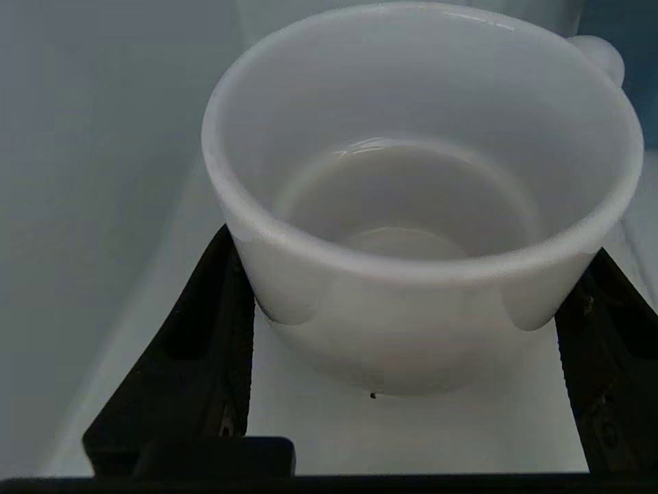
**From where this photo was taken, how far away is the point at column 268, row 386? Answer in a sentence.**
Measured from the camera, the point at column 268, row 386 is 14.0 centimetres away.

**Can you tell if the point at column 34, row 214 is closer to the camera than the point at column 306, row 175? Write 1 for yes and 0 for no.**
0

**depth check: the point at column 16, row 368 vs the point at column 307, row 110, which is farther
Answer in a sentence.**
In terms of distance to the camera, between the point at column 16, row 368 and the point at column 307, row 110 the larger belongs to the point at column 16, row 368.

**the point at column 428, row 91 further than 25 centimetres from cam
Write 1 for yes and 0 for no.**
0

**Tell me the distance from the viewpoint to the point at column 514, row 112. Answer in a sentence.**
The distance from the camera to the point at column 514, row 112 is 10.5 centimetres.

